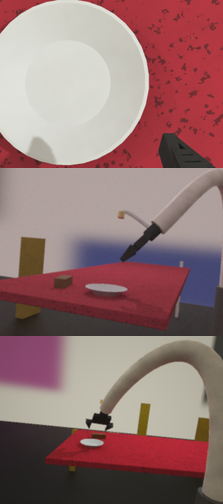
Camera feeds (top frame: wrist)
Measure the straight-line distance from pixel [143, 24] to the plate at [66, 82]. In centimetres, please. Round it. approx. 9 cm
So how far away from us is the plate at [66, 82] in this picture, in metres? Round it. approx. 0.26 m
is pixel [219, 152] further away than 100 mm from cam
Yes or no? yes
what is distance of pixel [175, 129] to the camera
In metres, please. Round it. approx. 0.26 m
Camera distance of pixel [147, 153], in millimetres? approx. 260 mm
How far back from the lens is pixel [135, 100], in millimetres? approx. 246 mm
